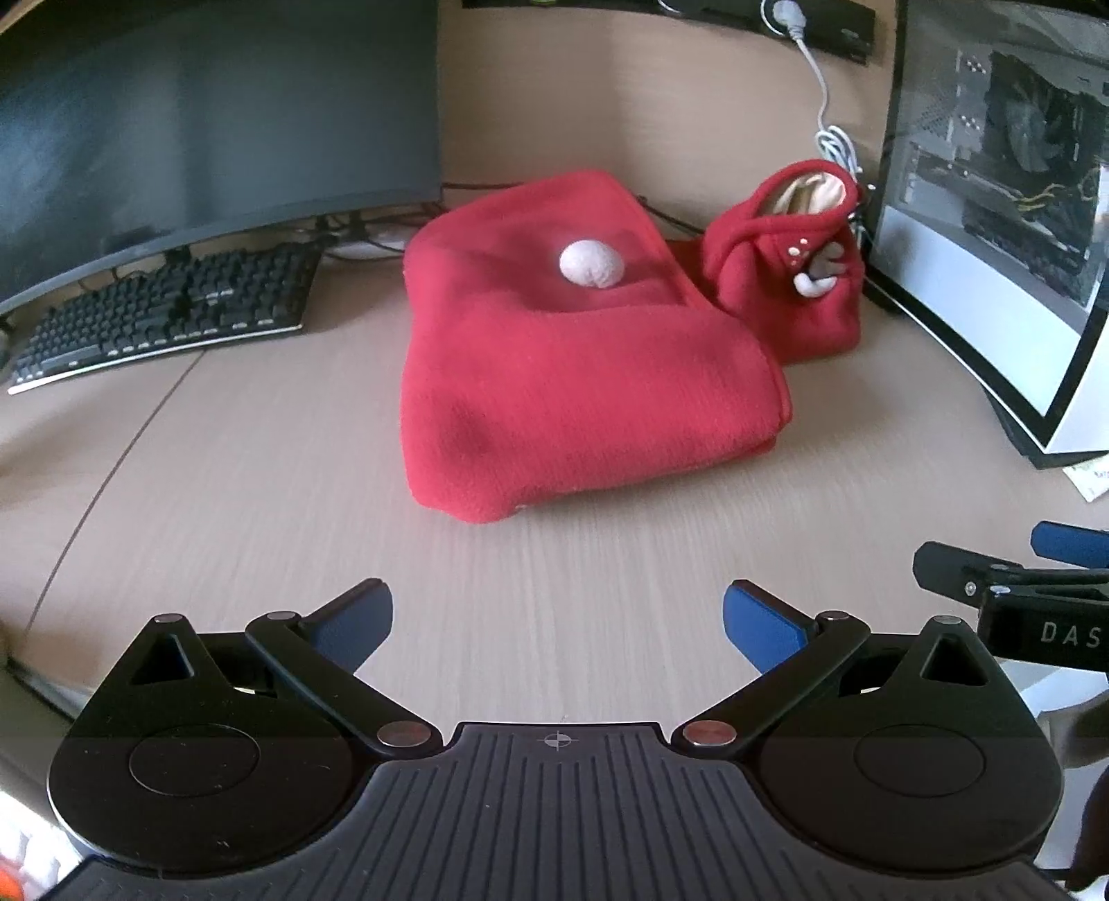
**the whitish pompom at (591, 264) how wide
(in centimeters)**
Maybe 4.9 centimeters.

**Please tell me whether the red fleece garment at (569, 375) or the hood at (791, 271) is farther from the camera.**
The hood sits farther back.

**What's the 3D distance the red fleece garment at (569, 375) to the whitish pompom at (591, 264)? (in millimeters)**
It comes to 140 millimeters.

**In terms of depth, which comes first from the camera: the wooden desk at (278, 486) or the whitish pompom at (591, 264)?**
The wooden desk sits closer.

